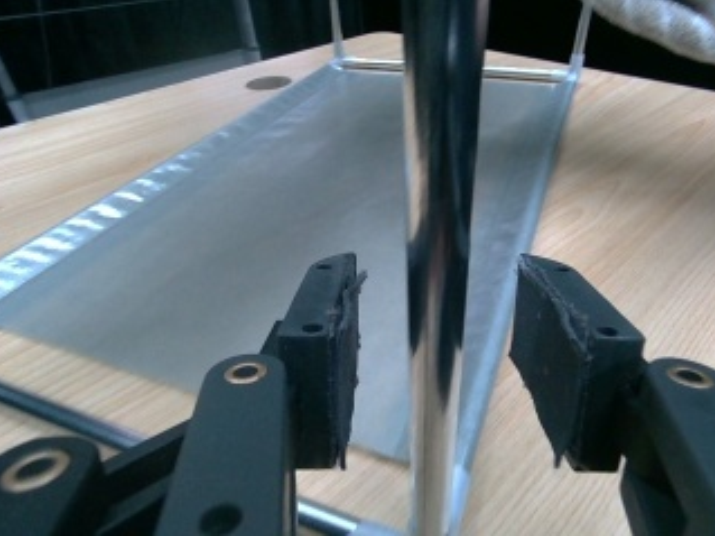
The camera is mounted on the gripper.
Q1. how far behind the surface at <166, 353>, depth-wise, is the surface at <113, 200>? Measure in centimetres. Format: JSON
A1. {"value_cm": 12.0}

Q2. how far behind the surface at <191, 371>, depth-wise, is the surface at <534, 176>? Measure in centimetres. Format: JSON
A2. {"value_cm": 11.4}

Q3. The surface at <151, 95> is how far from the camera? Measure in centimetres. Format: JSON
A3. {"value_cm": 52.9}

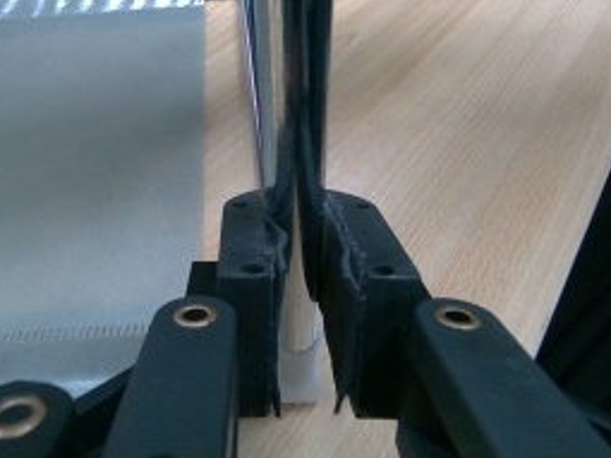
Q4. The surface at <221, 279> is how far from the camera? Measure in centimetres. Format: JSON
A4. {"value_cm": 7.7}

